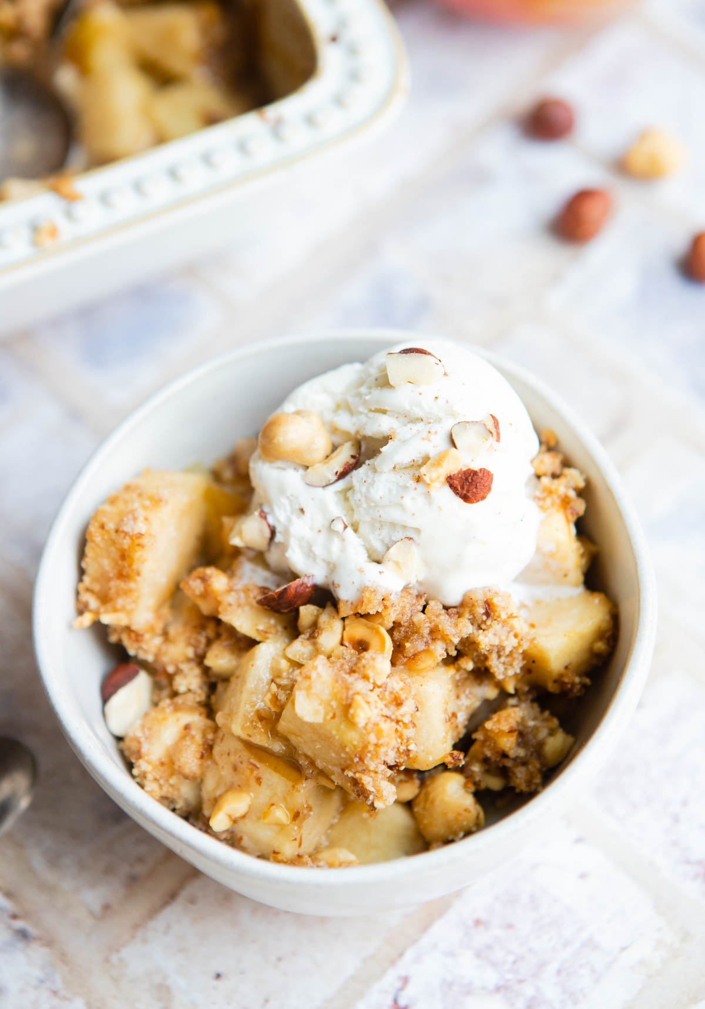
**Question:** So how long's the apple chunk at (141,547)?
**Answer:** Roughly 3.3 centimetres.

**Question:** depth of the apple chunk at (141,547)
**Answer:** Roughly 27.8 centimetres.

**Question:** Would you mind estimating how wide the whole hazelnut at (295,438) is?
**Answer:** Roughly 1.4 centimetres.

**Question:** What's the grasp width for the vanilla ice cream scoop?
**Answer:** Roughly 5.4 centimetres.

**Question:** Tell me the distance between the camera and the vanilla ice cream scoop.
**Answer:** Roughly 27.1 centimetres.

